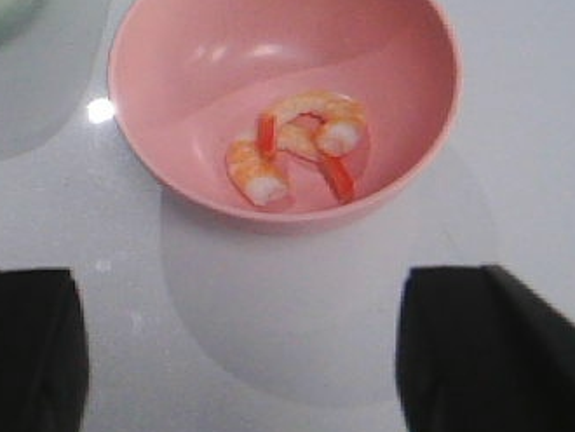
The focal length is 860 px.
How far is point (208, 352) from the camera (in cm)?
32.7
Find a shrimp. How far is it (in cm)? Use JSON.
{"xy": [255, 175], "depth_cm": 35.1}
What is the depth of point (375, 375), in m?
0.320
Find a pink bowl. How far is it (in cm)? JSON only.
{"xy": [258, 18], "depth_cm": 37.4}
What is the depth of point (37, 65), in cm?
40.5
